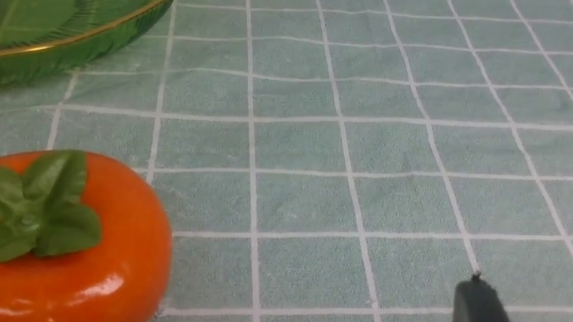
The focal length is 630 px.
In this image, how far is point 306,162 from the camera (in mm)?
313

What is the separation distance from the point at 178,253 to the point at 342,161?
97 mm

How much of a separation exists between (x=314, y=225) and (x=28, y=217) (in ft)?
0.41

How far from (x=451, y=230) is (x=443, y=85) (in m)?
0.12

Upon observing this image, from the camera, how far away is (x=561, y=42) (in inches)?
16.65

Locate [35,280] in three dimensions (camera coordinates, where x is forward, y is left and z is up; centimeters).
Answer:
(18.8, 7.4, -3.5)

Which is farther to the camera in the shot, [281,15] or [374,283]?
[281,15]

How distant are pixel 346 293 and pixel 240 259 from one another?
46 millimetres

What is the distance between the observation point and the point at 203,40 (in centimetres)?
38.7

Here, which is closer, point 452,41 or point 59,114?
point 59,114

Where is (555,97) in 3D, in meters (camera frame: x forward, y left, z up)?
(0.374, -0.159, 0.038)

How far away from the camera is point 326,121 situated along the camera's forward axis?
33.9 centimetres

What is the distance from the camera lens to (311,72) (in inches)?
14.64

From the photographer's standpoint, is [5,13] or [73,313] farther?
[5,13]

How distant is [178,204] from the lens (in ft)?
0.94

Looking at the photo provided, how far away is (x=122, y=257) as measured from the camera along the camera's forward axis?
200 mm

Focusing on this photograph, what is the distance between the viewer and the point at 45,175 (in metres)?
0.21

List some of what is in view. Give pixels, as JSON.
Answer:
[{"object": "green glass plate", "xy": [0, 3]}]
